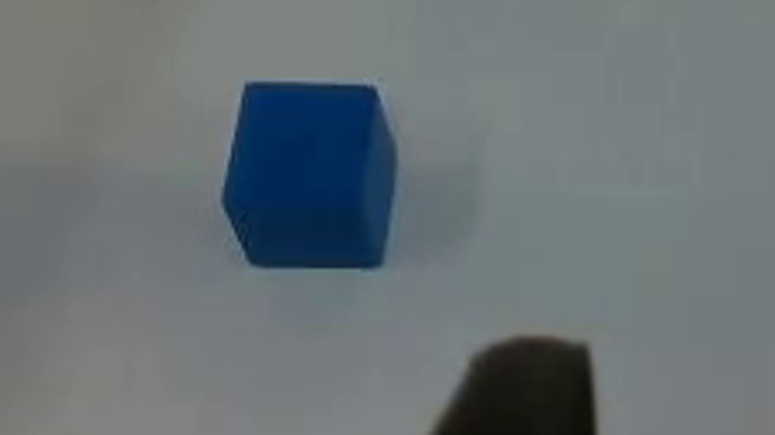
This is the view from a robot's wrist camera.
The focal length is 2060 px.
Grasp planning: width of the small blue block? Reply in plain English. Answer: That'd be about 3.2 centimeters.
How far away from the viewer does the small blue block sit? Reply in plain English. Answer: About 35.9 centimeters from the camera.
